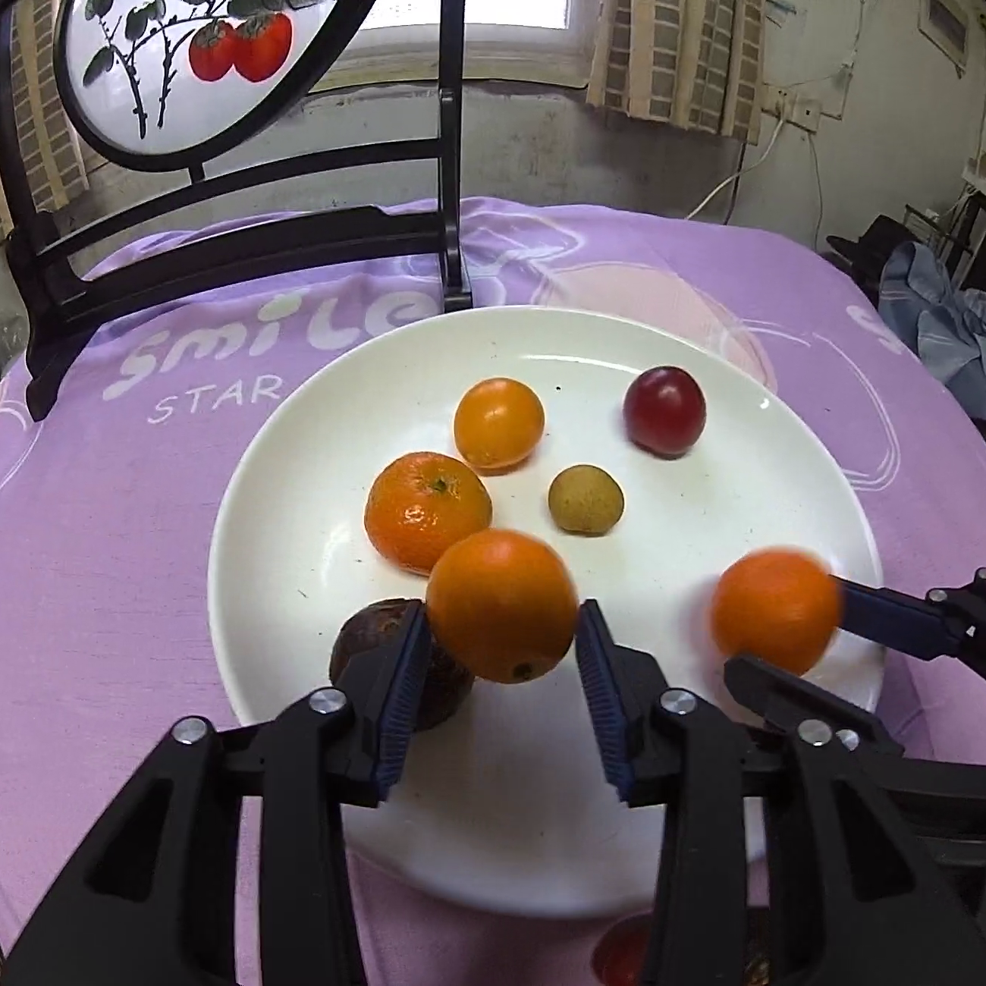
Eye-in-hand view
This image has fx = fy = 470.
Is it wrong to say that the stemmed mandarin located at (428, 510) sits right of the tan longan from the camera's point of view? Yes.
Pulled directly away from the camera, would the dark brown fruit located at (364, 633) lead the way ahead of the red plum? No.
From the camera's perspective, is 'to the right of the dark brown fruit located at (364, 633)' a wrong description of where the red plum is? No.
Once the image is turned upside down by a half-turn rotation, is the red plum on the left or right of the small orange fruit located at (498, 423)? Left.
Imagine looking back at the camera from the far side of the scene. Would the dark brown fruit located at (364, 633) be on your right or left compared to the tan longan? Right.
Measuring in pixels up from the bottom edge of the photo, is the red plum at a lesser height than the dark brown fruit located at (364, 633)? No.
